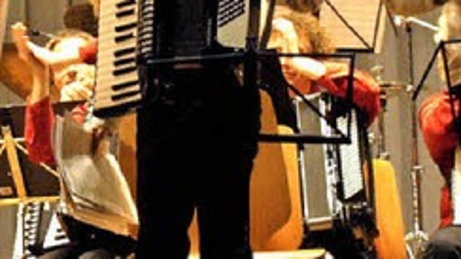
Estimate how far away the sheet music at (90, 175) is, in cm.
965.3
